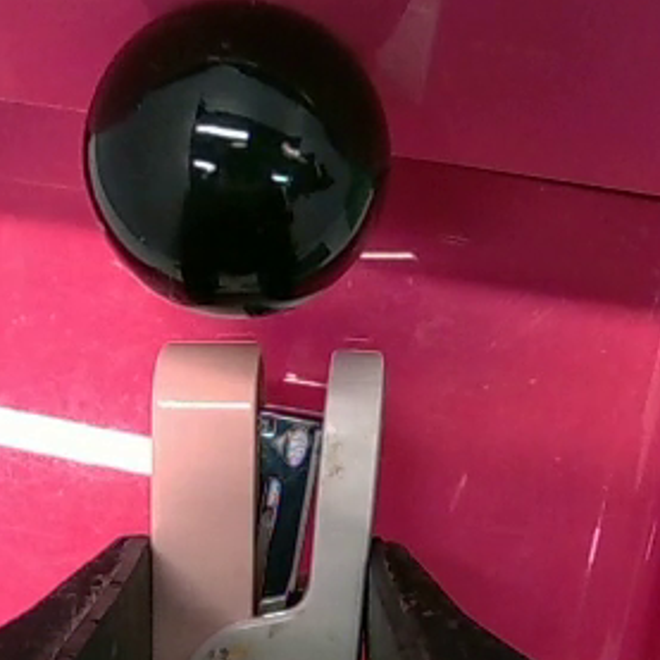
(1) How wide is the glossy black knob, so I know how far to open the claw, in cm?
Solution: 2.9 cm
